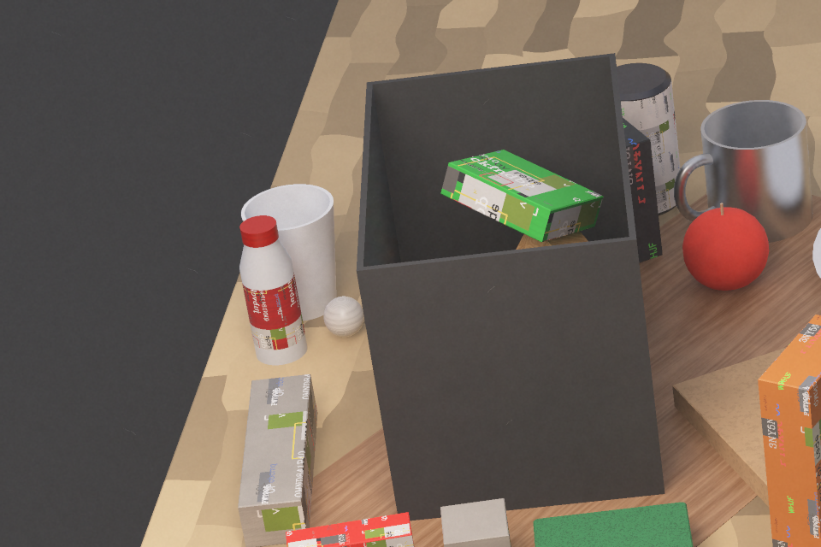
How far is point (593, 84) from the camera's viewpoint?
2288 mm

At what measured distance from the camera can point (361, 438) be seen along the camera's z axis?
2.251 metres

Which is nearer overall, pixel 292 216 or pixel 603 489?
pixel 603 489

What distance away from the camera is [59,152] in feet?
13.874

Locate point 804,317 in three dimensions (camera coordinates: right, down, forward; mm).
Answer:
(319, 36, 2315)

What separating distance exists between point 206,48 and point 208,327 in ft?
2.801

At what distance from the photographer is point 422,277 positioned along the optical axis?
2038 mm

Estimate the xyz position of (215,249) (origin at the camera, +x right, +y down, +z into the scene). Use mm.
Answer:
(-266, -33, 3911)

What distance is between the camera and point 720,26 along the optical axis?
9.174ft

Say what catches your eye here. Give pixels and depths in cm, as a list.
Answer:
- bottle [270,293]: 232.9 cm
- box [278,460]: 217.2 cm

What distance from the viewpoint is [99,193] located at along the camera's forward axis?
4.099 metres

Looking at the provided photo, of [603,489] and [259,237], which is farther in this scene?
[259,237]

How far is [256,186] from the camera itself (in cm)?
405.2

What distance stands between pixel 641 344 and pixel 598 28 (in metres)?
0.819

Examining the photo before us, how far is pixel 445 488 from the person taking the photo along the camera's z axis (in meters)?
2.130

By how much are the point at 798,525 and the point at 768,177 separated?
1.567ft

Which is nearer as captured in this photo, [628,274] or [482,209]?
[628,274]

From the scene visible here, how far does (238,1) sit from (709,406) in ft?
8.315
